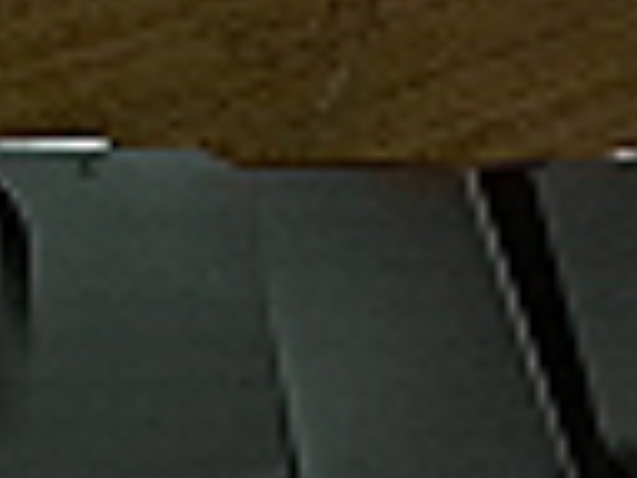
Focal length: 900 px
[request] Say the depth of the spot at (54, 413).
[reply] 0.425 meters.
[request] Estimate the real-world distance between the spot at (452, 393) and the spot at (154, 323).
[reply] 0.187 meters.
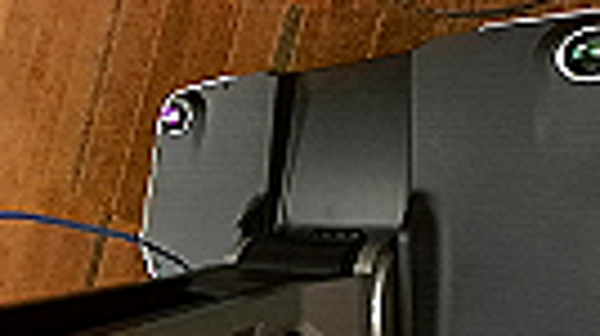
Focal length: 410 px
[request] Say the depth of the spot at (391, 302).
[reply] 0.361 meters.
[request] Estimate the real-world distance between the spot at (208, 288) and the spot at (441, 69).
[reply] 0.328 meters.
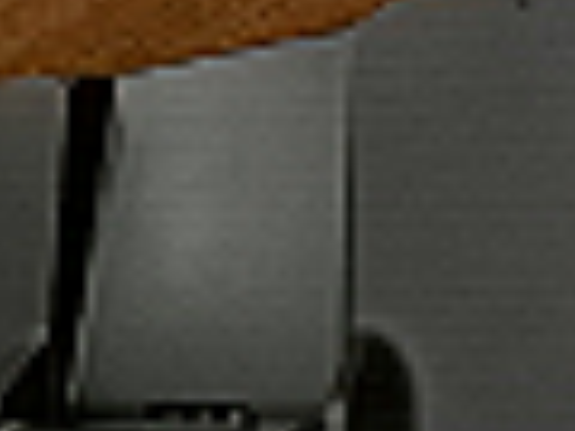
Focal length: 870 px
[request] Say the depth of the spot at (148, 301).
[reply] 0.525 meters.
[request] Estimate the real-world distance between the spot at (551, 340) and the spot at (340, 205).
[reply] 0.136 meters.
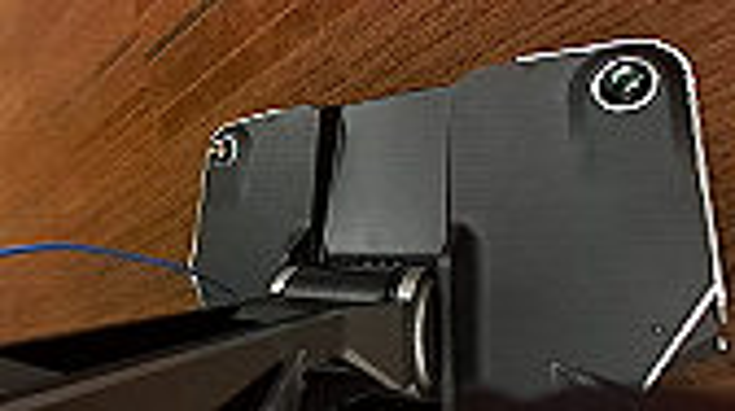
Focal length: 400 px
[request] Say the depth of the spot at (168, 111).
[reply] 1.000 meters.
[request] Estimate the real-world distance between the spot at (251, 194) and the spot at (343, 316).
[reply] 0.361 meters.
